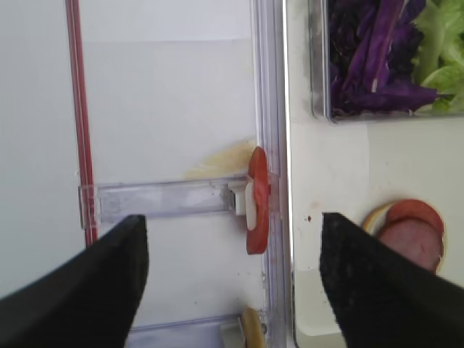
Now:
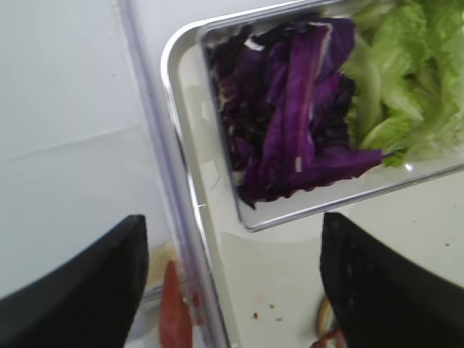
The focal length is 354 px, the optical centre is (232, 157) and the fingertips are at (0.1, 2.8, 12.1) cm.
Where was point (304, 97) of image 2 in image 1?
[388, 32]
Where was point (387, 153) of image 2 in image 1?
[440, 94]
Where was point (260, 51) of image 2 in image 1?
out of view
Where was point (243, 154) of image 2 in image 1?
[332, 72]
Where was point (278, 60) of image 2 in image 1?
[368, 3]
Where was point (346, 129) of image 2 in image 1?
[412, 68]
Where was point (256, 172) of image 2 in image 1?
[339, 87]
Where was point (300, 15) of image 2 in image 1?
out of view
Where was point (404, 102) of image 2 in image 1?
[458, 55]
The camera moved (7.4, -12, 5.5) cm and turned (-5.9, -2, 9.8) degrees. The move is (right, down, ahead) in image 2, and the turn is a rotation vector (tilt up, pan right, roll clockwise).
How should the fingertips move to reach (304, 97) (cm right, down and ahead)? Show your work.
Same point in image 1: (388, 32)
Lens distortion: small
Corrected for the turn = (388, 32) rotated by (5.9, 2, -9.8) degrees = (382, -41)
Shift in y = -41 - 97 = -138 px
Pixels from centre = -41 - 157 = -198 px
Depth = (focal length × move down - pixels from centre × move ahead) / shift = (354 × (-12) - (-198) × 5.5) / (-138) = (-4248 - (-1089)) / (-138) = -3159 / (-138) = 22.9 cm
Right of the camera = (x - centre x) × depth / focal length = (304 - 232) × 22.9 / 354 = 4.7 cm
Down from the camera = (y - centre y) × depth / focal length = (97 - 157) × 22.9 / 354 = -3.9 cm
Offset = (right, down, depth) - fingertips = (4.7, -3.9, 22.9) - (0.1, 2.8, 12.1) = (4.6, -6.7, 10.8) cm
Between the fingers? no
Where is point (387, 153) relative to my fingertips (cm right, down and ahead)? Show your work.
Same point in image 1: (440, 94)
Lens distortion: small
Corrected for the turn = (440, 94) rotated by (5.9, 2, -9.8) degrees = (446, 16)
Shift in y = 16 - 153 = -137 px
Pixels from centre = 16 - 157 = -141 px
Depth = (focal length × move down - pixels from centre × move ahead) / shift = (354 × (-12) - (-141) × 5.5) / (-137) = (-4248 - (-775.5)) / (-137) = -3472.5 / (-137) = 25.3 cm
Right of the camera = (x - centre x) × depth / focal length = (387 - 232) × 25.3 / 354 = 11.1 cm
Down from the camera = (y - centre y) × depth / focal length = (153 - 157) × 25.3 / 354 = -0.3 cm
Offset = (right, down, depth) - fingertips = (11.1, -0.3, 25.3) - (0.1, 2.8, 12.1) = (11.0, -3.1, 13.2) cm
Between the fingers? no
